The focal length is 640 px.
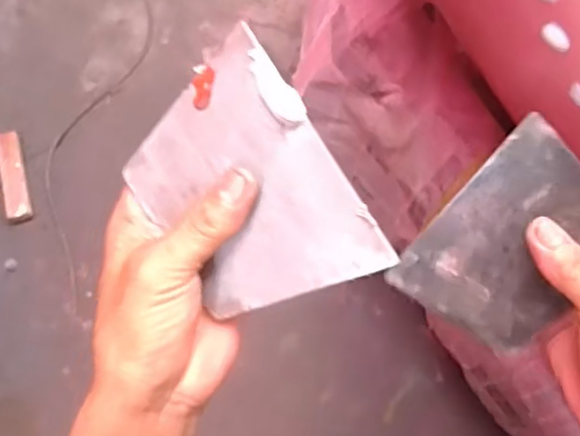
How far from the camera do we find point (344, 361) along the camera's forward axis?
1376mm

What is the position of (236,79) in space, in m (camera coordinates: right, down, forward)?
(-0.026, -0.067, 0.311)

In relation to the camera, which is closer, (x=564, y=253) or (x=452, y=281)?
(x=564, y=253)

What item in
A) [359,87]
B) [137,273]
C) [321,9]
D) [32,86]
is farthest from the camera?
[32,86]

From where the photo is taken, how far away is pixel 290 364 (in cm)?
136.2

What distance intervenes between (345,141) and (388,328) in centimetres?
54.3

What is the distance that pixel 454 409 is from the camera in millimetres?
1345

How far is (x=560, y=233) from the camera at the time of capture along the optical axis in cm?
31.3

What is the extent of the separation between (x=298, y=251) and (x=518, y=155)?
122 mm

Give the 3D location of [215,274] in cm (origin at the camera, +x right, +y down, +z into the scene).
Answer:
(-3.8, 2.9, 32.7)

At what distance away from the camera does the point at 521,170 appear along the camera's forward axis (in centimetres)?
31.9

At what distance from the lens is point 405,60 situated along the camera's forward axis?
2.426 feet

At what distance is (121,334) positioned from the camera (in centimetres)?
29.8

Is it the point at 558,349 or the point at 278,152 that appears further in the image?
the point at 558,349

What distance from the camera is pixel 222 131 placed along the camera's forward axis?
0.318m

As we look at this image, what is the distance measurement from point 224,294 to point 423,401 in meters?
1.139

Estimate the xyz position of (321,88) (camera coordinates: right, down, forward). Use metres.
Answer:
(0.046, -0.188, 0.925)

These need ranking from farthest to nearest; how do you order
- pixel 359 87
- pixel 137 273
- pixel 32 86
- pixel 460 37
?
1. pixel 32 86
2. pixel 359 87
3. pixel 460 37
4. pixel 137 273

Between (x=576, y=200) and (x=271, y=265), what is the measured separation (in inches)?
6.27

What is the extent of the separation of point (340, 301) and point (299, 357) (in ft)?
0.490

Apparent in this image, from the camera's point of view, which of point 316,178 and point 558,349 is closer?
point 316,178

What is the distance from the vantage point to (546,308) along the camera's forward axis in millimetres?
340

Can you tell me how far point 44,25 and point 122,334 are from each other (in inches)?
62.15
